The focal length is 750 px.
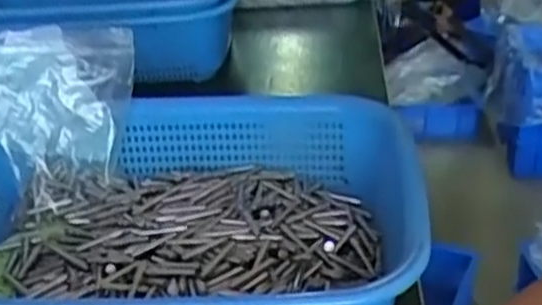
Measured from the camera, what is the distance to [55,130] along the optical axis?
19.56 inches

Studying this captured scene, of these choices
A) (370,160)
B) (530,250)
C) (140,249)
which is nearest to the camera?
(140,249)

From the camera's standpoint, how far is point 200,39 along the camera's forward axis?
2.372ft

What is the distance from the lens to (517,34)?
6.355ft

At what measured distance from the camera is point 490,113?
2.276 m

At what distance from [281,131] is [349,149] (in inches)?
1.92

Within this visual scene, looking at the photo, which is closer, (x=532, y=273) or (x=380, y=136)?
(x=380, y=136)

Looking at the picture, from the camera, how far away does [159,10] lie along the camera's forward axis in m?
0.691

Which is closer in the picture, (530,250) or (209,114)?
(209,114)

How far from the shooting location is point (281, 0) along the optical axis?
0.983 m

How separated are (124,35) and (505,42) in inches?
71.31

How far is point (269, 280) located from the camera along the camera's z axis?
0.421 meters

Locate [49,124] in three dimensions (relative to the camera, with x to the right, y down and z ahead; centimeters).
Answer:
(-14.4, -1.8, 49.5)

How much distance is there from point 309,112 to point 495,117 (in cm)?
183.5

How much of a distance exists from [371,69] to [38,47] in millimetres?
484

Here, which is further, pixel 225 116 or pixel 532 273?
pixel 532 273

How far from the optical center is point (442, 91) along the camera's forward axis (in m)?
2.757

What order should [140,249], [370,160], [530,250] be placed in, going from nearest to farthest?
[140,249]
[370,160]
[530,250]

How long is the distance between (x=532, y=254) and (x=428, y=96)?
1.406 metres

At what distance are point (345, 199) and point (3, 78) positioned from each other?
9.27 inches

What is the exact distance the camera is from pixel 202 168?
536 millimetres

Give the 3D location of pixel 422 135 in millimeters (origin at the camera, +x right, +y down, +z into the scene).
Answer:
(533, -60, 2602)

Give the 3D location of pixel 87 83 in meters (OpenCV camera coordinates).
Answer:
(-0.121, -0.045, 0.500)
